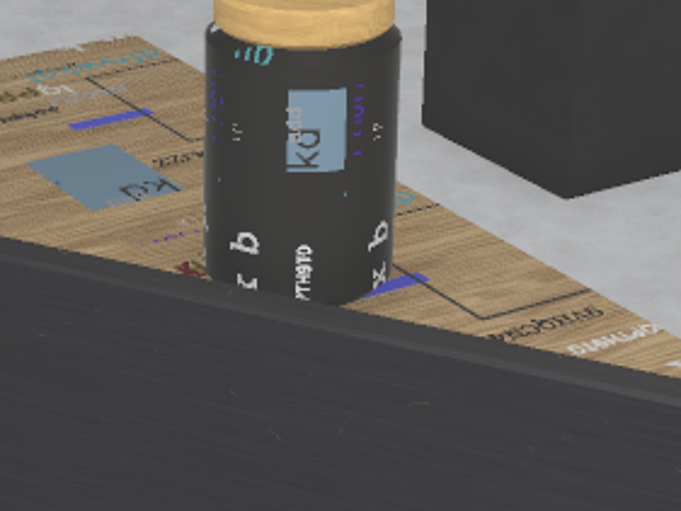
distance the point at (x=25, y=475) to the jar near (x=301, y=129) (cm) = 37.9
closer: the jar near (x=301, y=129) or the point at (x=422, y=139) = jar near (x=301, y=129)
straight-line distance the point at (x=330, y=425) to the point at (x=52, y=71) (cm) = 70.9
